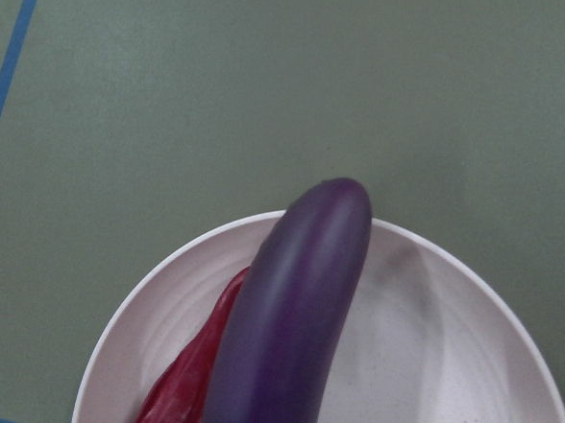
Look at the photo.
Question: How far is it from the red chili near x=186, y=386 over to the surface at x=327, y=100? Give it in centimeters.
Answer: 15.3cm

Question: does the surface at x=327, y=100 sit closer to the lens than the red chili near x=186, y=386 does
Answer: No

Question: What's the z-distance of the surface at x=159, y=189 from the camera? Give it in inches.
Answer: 9.4in

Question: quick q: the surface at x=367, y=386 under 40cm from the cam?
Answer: Yes

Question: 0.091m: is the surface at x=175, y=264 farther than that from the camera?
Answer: Yes

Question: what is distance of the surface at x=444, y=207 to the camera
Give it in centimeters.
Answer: 21.3cm

